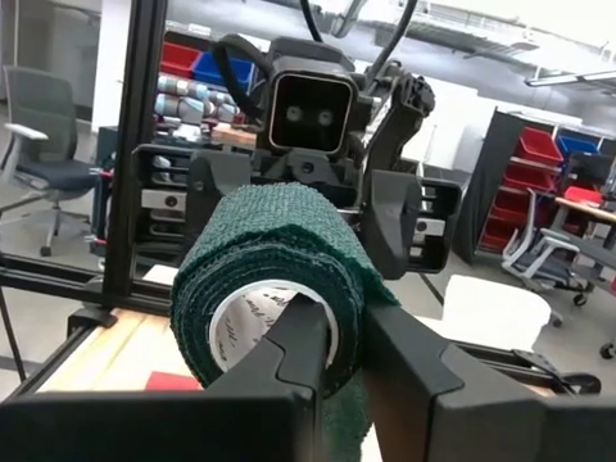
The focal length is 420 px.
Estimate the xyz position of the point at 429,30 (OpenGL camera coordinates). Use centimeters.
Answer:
(140.0, 232.2, -478.5)

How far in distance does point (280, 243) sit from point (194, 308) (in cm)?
2.4

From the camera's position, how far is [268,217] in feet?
0.316

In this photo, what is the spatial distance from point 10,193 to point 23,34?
1814 millimetres

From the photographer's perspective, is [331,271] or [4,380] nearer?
[331,271]

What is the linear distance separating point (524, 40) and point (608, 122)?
4.679 feet

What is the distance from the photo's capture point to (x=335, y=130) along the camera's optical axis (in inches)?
9.53

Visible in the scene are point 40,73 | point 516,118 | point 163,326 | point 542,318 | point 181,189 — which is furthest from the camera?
point 516,118

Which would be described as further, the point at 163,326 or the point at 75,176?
the point at 75,176

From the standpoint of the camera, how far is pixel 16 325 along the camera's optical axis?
6.137 feet

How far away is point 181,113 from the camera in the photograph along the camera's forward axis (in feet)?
7.680

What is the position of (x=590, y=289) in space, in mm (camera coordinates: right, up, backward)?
(2593, -536, -3779)

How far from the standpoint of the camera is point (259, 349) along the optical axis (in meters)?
0.070

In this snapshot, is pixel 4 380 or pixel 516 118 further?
pixel 516 118

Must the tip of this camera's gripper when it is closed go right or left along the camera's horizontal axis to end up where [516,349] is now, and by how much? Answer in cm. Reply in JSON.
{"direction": "right", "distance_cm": 36.9}

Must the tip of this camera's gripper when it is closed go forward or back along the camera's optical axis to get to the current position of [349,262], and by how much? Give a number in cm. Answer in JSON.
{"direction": "back", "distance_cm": 1.8}

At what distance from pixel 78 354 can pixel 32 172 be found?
8.283ft

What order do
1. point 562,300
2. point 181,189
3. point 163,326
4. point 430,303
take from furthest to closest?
point 562,300, point 430,303, point 163,326, point 181,189

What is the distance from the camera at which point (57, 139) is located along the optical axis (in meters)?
2.729

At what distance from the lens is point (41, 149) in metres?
2.655

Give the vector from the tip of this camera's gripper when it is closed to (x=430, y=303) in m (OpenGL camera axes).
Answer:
(0.931, -0.538, -3.070)

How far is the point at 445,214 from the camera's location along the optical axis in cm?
24.3

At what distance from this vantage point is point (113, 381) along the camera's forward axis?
1.565ft

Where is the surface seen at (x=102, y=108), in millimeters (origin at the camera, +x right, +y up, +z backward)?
(-2145, 1275, -4266)

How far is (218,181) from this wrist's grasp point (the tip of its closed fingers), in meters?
0.109

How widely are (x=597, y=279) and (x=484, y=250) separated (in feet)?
3.655

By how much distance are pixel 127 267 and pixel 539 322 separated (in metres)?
1.734
